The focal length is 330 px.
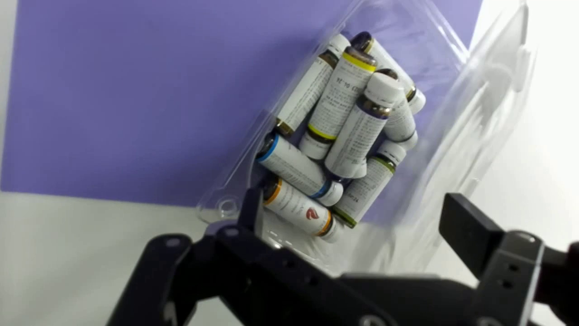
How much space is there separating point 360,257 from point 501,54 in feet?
0.795

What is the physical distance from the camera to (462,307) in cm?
8.5

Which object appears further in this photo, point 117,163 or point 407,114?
point 407,114

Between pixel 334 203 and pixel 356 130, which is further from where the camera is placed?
pixel 334 203

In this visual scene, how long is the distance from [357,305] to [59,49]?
0.671ft

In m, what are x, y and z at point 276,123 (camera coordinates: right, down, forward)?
(-0.010, -0.027, 0.224)

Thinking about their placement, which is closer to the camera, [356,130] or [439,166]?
[356,130]

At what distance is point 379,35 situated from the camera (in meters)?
0.264

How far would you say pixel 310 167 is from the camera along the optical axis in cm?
24.0

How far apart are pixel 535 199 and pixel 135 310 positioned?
0.478 metres

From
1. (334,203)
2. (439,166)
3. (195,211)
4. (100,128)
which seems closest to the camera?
(100,128)

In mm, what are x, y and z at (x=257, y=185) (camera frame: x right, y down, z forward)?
(-25, 16, 246)

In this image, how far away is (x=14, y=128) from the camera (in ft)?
0.607

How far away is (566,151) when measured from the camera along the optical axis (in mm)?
416

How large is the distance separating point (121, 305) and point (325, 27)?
0.222m

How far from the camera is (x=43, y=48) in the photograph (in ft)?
0.596

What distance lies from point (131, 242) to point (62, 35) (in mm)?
133

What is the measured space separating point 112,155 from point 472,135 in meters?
0.324

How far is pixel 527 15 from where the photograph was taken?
329mm

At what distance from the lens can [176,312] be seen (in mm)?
91

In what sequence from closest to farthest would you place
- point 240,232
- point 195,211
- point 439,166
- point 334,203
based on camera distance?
point 240,232 → point 195,211 → point 334,203 → point 439,166

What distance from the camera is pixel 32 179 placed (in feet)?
0.637

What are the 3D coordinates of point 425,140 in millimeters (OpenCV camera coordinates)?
(125, -23, 308)
